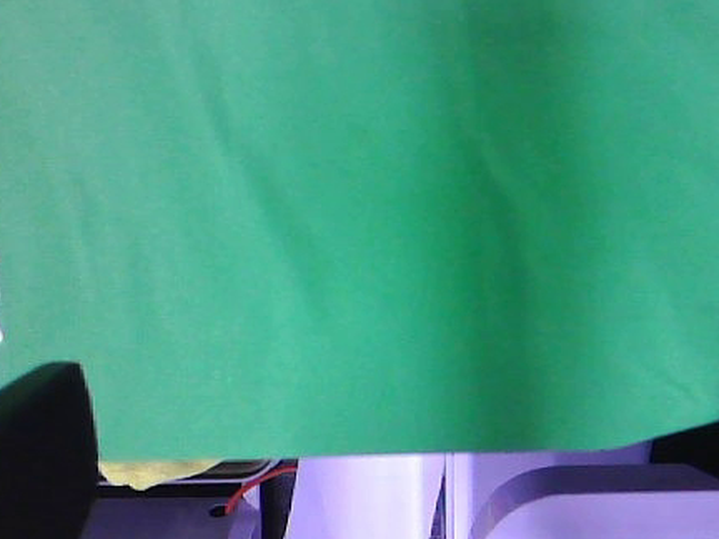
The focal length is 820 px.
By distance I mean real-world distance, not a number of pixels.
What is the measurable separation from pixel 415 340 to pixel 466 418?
0.134 feet

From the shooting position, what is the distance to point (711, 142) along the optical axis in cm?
31.7

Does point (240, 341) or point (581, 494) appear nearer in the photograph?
point (240, 341)

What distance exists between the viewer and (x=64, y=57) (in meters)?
0.322

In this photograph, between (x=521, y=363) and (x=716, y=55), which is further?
(x=521, y=363)

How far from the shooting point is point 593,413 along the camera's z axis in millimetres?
348

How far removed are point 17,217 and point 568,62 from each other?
0.226 metres

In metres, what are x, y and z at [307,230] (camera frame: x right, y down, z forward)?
(-0.021, -0.016, 0.334)

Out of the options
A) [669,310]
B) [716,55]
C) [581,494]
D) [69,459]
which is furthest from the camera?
[581,494]

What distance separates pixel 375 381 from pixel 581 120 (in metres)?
0.137

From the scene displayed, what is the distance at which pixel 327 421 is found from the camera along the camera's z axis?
35.5cm

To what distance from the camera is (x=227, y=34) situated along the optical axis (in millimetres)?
316

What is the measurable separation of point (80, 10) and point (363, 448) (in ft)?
0.686

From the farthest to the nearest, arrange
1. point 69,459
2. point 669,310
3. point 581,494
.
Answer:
point 581,494 > point 669,310 > point 69,459

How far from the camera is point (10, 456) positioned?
0.338ft

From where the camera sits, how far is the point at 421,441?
0.356m

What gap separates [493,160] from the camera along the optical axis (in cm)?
32.3

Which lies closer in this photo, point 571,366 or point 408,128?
point 408,128

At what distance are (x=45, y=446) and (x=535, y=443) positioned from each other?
0.273 meters

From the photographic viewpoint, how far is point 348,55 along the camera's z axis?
316 millimetres

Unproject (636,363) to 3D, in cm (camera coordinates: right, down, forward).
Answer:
(11.6, 3.9, 34.2)

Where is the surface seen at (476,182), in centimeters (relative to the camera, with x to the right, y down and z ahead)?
(4.7, -3.5, 32.6)

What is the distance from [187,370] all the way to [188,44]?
5.22 inches
